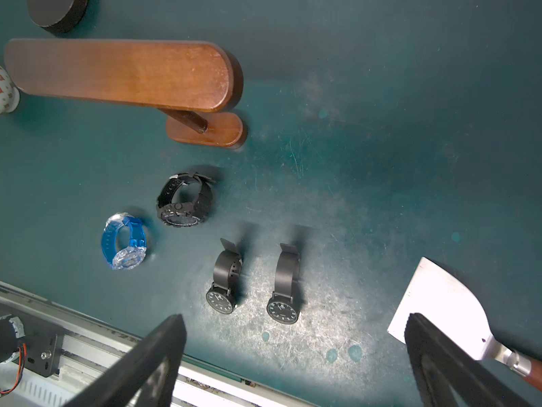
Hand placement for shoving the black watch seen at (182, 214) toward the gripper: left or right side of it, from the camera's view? Left.
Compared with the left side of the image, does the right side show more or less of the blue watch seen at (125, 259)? Less.
